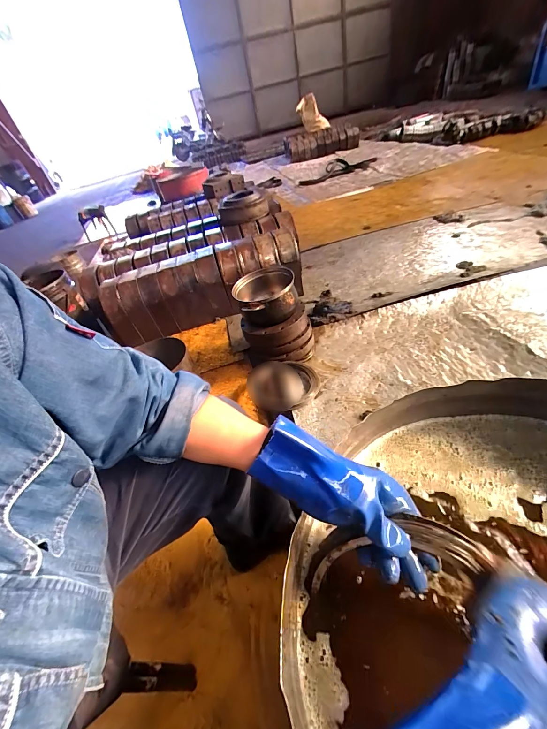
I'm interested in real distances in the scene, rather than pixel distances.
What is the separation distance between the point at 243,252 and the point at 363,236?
2.999 ft

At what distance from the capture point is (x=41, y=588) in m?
0.21

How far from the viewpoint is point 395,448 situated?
504 mm

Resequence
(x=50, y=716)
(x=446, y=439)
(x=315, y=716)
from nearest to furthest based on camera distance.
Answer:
(x=50, y=716), (x=315, y=716), (x=446, y=439)

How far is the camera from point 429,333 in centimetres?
110.7

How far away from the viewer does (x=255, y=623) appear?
60.8 centimetres

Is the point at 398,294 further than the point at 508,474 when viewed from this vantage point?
Yes

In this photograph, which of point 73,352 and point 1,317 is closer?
point 1,317

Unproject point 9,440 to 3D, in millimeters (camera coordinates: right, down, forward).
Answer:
(-186, 54, 214)

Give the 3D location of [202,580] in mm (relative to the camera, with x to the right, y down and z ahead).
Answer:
(-158, 483, 679)

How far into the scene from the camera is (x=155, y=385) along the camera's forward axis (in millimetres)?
339

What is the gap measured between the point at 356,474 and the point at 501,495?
0.821 feet

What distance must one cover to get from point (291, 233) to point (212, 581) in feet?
4.28

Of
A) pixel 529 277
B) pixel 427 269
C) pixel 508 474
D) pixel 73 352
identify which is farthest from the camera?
pixel 427 269

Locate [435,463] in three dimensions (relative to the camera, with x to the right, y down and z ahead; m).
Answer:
(0.253, 0.155, 0.475)

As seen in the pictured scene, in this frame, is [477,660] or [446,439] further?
[446,439]

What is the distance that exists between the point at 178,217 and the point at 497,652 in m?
2.54

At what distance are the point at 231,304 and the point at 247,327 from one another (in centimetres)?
35.1

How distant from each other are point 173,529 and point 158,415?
0.20 m

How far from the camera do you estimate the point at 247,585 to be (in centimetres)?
65.4

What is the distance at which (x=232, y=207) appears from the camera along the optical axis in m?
1.61

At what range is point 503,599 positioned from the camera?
0.25 metres

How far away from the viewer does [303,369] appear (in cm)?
102.5
